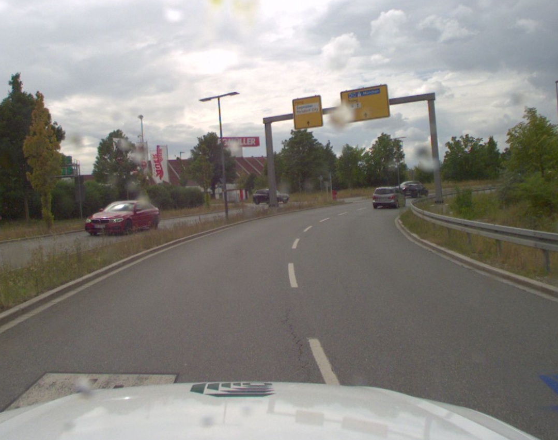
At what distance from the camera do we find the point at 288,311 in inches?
264

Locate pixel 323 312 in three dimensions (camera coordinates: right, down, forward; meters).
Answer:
(0.54, 1.18, 6.70)

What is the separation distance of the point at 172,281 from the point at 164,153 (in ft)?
157

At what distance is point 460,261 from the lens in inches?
458

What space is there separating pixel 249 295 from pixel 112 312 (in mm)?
2087

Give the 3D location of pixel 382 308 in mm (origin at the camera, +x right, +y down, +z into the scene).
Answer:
(1343, 1154, 6979)

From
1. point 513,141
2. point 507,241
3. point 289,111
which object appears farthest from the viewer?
point 289,111

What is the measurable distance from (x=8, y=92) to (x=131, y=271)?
27129 mm

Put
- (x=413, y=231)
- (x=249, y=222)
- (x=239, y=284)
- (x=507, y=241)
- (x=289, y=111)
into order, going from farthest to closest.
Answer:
(x=289, y=111) > (x=249, y=222) > (x=413, y=231) > (x=507, y=241) > (x=239, y=284)

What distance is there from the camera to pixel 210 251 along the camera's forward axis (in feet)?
44.4

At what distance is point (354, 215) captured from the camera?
1191 inches

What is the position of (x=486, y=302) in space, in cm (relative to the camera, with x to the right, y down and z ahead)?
(281, 111, 733)

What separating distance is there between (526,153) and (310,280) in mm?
24211

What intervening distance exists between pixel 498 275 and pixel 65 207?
32.1 m

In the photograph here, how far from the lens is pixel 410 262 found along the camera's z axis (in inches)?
447

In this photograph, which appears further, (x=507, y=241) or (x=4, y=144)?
(x=4, y=144)

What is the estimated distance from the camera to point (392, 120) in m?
32.4

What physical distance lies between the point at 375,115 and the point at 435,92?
12.3ft

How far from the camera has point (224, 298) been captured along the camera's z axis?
292 inches

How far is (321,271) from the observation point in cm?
1019

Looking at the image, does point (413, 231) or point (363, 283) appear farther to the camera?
point (413, 231)

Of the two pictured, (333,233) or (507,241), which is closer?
(507,241)

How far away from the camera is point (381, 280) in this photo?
9.10 metres
